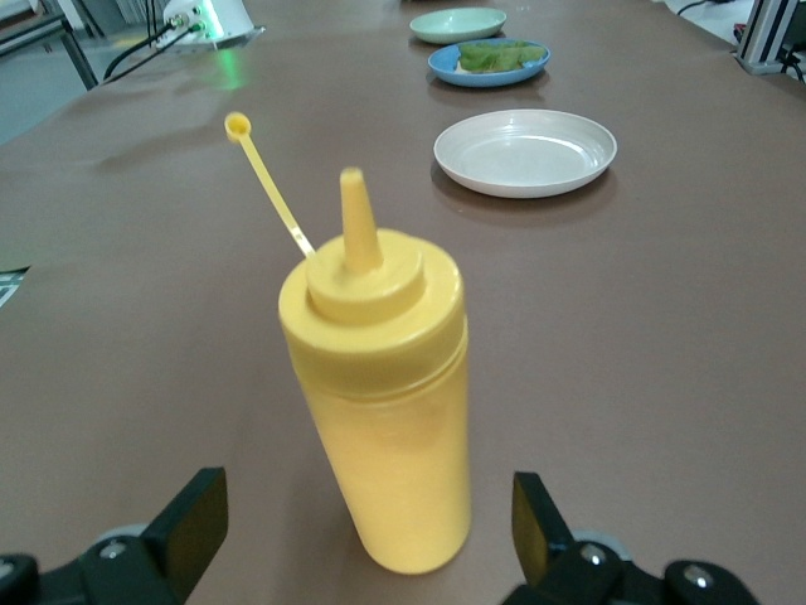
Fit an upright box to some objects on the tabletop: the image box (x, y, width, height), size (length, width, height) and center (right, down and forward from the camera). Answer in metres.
1. yellow squeeze bottle: [278, 168, 193, 405]; [0.055, 0.042, 0.190]; [-0.002, 0.053, 0.195] m

